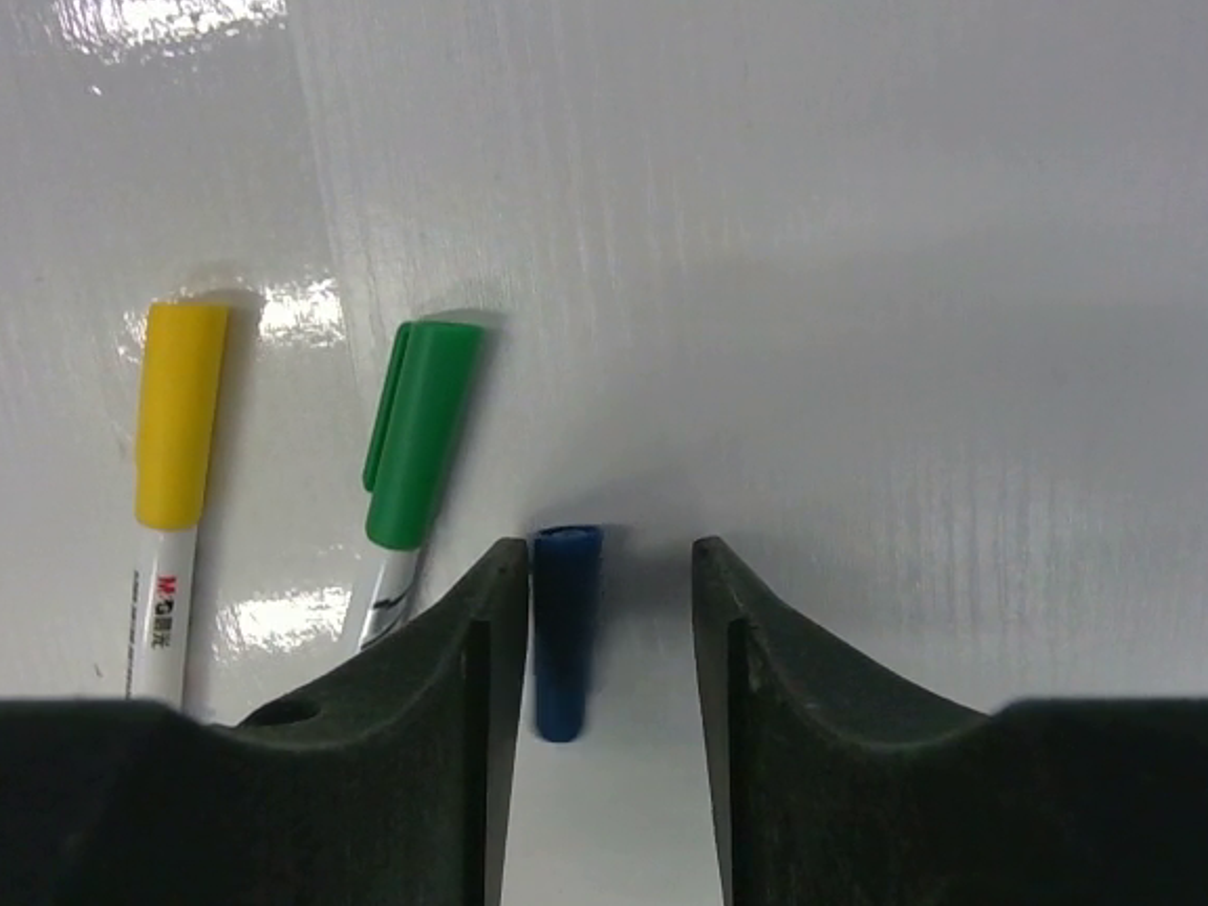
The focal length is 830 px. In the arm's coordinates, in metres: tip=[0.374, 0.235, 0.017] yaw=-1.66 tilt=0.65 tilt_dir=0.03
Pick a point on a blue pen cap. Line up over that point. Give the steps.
Blue pen cap: at (567, 552)
Going straight down, the gripper lands at: (609, 555)
Offset right in the image: about -0.006 m
Offset up in the image: about 0.002 m
Image right, in the arm's axes = (cos(yaw), sin(yaw)) = (cos(-1.66), sin(-1.66)) = (-0.089, -0.996)
Image up, in the arm's axes = (-sin(yaw), cos(yaw)) = (0.996, -0.089)
Move = offset right * image right + offset up * image up = -0.006 * (-0.089, -0.996) + 0.002 * (0.996, -0.089) = (0.003, 0.006) m
Target = tip + move = (0.374, 0.235) + (0.003, 0.006) = (0.377, 0.241) m
Distance to move = sqrt(0.003^2 + 0.006^2) = 0.007 m
Lined up to begin with (within 0.02 m)? 0.007 < 0.02, so yes
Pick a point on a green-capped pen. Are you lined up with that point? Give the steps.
Green-capped pen: at (430, 368)
Going straight down, the gripper lands at: (609, 555)
Offset right in the image: about -0.027 m
Offset up in the image: about 0.036 m
Image right, in the arm's axes = (cos(yaw), sin(yaw)) = (cos(-1.66), sin(-1.66)) = (-0.089, -0.996)
Image up, in the arm's axes = (-sin(yaw), cos(yaw)) = (0.996, -0.089)
Move = offset right * image right + offset up * image up = -0.027 * (-0.089, -0.996) + 0.036 * (0.996, -0.089) = (0.038, 0.024) m
Target = tip + move = (0.374, 0.235) + (0.038, 0.024) = (0.412, 0.259) m
Distance to move = sqrt(0.038^2 + 0.024^2) = 0.045 m
Lined up (within 0.02 m)? 0.045 >= 0.02, so no
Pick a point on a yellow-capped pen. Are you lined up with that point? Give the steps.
Yellow-capped pen: at (185, 332)
Going straight down, the gripper lands at: (609, 555)
Offset right in the image: about -0.068 m
Offset up in the image: about 0.041 m
Image right, in the arm's axes = (cos(yaw), sin(yaw)) = (cos(-1.66), sin(-1.66)) = (-0.089, -0.996)
Image up, in the arm's axes = (-sin(yaw), cos(yaw)) = (0.996, -0.089)
Move = offset right * image right + offset up * image up = -0.068 * (-0.089, -0.996) + 0.041 * (0.996, -0.089) = (0.047, 0.064) m
Target = tip + move = (0.374, 0.235) + (0.047, 0.064) = (0.421, 0.299) m
Distance to move = sqrt(0.047^2 + 0.064^2) = 0.079 m
Lined up (within 0.02 m)? 0.079 >= 0.02, so no
